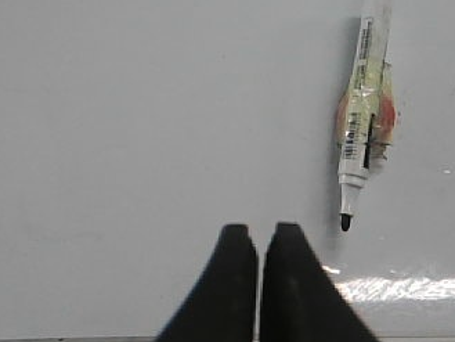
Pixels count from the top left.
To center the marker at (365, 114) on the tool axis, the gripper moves 5.5 centimetres right and 6.2 centimetres down.
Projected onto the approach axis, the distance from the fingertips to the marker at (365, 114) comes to 21.0 centimetres.
